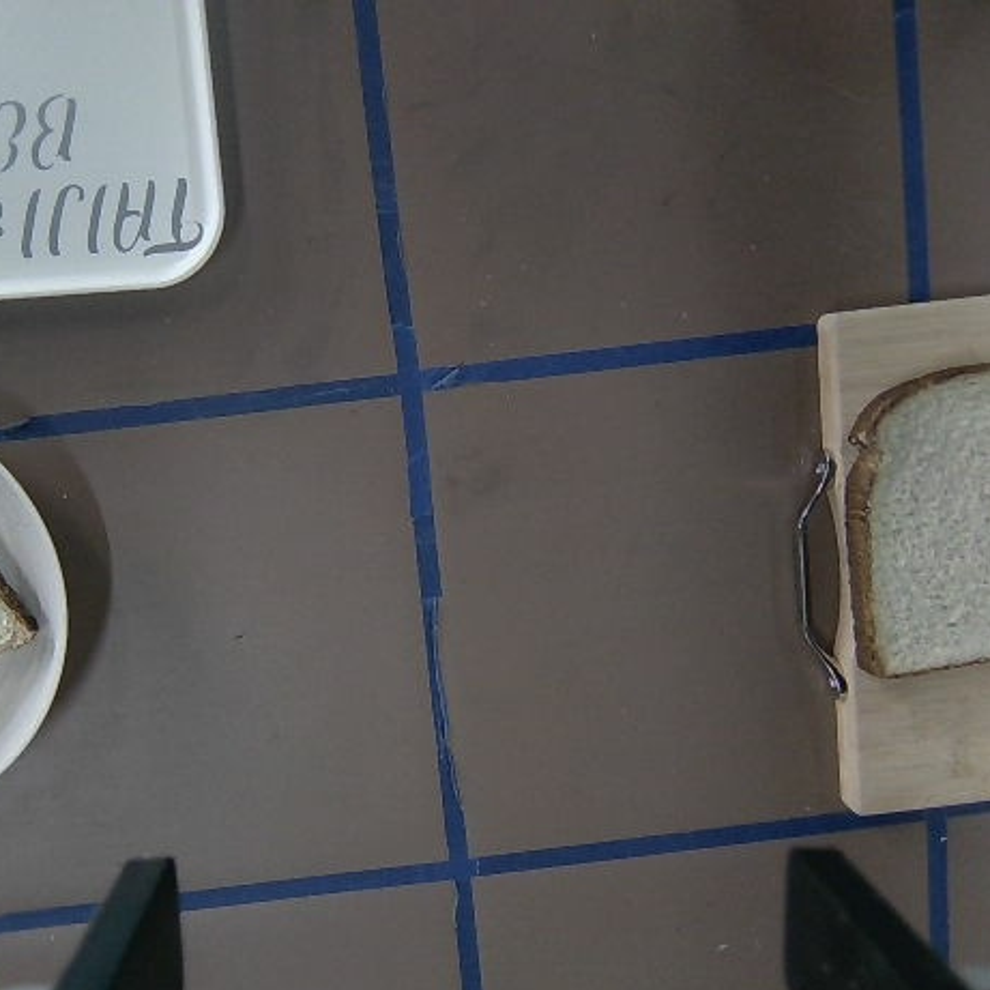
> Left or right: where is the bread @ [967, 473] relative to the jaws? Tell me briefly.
Confirmed: right.
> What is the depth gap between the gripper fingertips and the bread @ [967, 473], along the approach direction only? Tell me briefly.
Close to 11 inches.
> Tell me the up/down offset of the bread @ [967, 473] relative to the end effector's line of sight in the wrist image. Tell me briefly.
Shift 2 inches up to line up.
